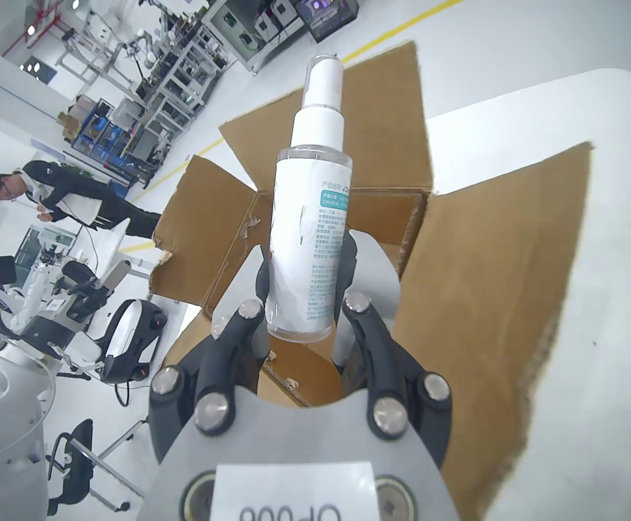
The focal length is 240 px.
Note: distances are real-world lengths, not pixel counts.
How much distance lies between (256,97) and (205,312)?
317.5 centimetres

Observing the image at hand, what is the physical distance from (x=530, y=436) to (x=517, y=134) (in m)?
0.400

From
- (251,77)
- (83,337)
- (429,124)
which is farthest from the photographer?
(251,77)

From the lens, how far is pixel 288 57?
271.4cm

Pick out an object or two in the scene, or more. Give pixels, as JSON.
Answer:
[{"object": "spray bottle", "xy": [307, 231]}]

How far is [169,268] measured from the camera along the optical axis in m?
0.350

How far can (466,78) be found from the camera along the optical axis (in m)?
1.157

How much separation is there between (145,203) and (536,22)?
5189 millimetres

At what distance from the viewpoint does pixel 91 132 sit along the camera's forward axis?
4.689 m

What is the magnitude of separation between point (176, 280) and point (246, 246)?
0.124m

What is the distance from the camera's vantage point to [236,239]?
1.368 ft

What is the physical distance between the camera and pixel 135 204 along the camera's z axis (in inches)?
184.50

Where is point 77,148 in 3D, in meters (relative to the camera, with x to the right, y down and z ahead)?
(-4.862, -2.164, 4.647)

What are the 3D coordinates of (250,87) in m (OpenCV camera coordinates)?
(-0.790, -2.213, 3.125)

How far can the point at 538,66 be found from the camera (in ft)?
3.090

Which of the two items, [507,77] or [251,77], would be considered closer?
[507,77]

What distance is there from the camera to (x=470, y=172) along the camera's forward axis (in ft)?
1.191

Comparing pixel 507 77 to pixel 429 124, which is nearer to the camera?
pixel 429 124
